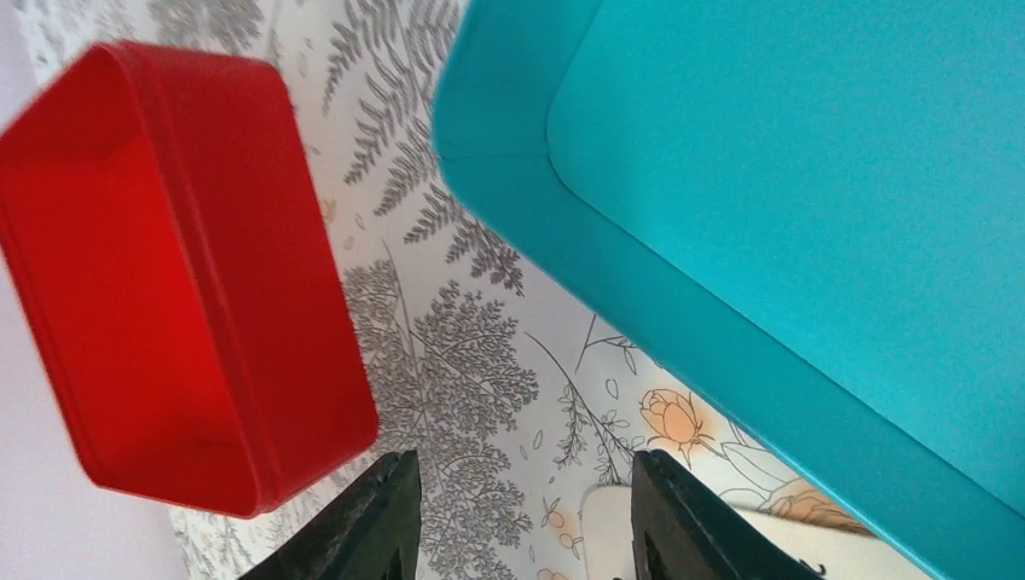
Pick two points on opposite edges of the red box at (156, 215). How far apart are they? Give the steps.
Physical size: about 17.8 cm
Edges: (109, 43), (240, 515)
Size in pixels = sqrt((240 - 109)^2 + (515 - 43)^2) = 490 px
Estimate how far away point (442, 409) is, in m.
0.216
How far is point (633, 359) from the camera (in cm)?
16.6
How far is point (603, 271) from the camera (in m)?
0.128
